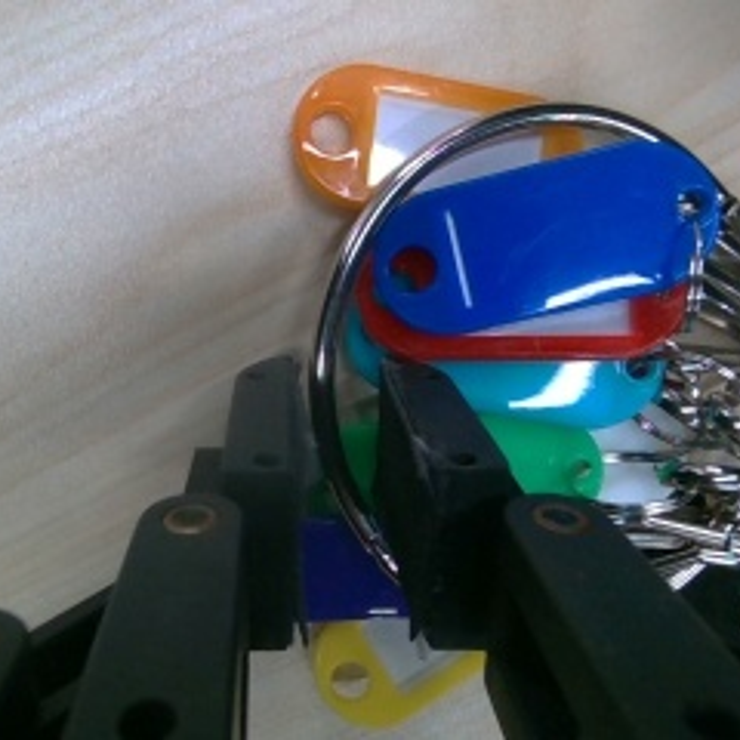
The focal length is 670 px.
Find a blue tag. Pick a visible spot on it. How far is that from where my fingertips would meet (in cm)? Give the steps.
Where the fingertips would meet: at (331, 414), depth ≈ 11.4 cm
Blue tag: at (562, 235), depth ≈ 8.3 cm
Forward = object depth - fingertip depth = 8.3 - 11.4 = -3.1 cm
Right of the fingertips ≈ 2.6 cm
Down from the fingertips ≈ -2.4 cm
Straight-line distance = sqrt(forward^2 + right^2 + down^2) = sqrt((-3.1)^2 + 2.6^2 + (-2.4)^2) = 4.7 cm
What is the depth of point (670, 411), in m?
0.097
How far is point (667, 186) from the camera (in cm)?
8.3
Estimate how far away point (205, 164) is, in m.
0.102
